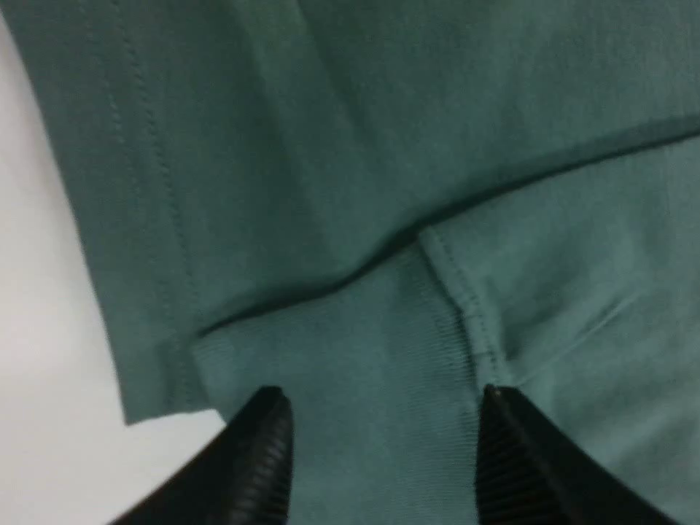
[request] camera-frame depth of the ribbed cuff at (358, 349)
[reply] 5.3 inches.
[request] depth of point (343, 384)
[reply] 5.4 inches.
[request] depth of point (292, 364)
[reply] 5.4 inches.
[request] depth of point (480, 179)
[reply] 4.9 inches.
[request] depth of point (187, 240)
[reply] 5.4 inches.
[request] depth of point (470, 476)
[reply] 5.6 inches.
